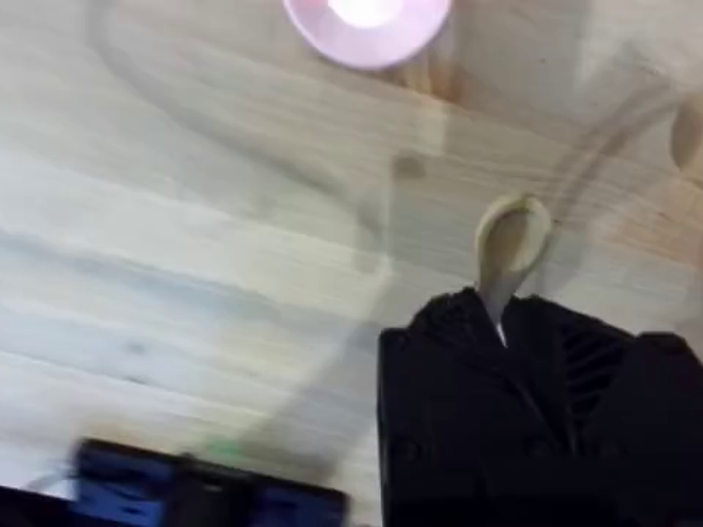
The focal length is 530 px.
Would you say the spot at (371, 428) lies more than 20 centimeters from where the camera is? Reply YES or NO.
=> YES.
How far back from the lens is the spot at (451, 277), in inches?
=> Close to 12.3 inches.
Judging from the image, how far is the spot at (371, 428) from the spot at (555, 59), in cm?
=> The distance is about 25.5 centimeters.
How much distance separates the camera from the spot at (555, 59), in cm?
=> I'd say 25.5 centimeters.
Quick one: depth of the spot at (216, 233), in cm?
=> About 30.7 centimeters from the camera.
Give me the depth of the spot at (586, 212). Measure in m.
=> Looks like 0.290 meters.
